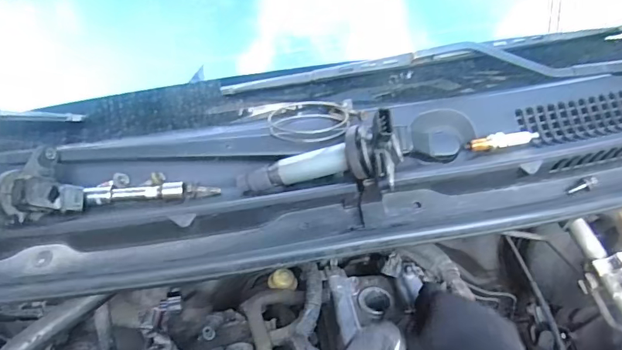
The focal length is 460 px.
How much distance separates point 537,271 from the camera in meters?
0.67

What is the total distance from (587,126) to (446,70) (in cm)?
15.3

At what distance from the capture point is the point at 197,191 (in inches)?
16.66

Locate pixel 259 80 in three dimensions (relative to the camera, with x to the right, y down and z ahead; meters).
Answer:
(-0.050, -0.092, 0.449)

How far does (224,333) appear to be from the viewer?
61.5 centimetres

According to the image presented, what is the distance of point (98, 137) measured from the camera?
1.452ft

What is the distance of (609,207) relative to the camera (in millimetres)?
395

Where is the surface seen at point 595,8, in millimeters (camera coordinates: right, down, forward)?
(957, -561, 1557)

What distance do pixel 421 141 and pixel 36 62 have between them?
258.5 cm

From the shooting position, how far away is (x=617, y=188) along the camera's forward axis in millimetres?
403

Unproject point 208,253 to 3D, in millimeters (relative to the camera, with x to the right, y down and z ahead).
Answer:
(-86, 66, 389)

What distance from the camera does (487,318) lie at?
17.35 inches

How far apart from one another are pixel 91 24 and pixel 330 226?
2.65 metres

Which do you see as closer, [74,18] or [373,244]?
[373,244]

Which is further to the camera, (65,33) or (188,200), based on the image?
(65,33)

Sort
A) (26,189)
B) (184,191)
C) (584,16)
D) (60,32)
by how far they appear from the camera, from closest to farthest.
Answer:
1. (26,189)
2. (184,191)
3. (584,16)
4. (60,32)

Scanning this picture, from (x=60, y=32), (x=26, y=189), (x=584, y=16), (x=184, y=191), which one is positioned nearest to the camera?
(x=26, y=189)

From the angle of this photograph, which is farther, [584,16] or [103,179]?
[584,16]

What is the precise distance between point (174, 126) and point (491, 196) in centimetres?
30.2

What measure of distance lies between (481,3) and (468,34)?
0.707ft

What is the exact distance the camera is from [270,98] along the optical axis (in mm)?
460

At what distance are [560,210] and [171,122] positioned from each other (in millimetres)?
363

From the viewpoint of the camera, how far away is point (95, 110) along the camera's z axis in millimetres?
449
